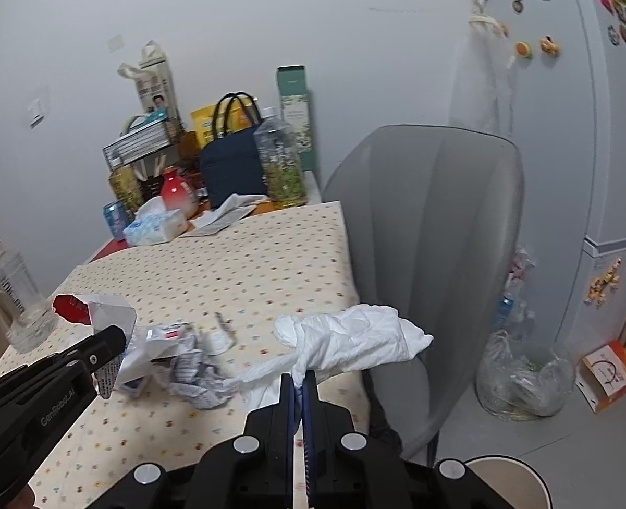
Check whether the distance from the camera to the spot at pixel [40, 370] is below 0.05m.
no
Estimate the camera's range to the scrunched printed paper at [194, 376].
26cm
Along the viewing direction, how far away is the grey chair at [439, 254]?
55cm
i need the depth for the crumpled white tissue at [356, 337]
14cm
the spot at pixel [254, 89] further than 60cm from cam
yes
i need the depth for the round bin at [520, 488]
38cm
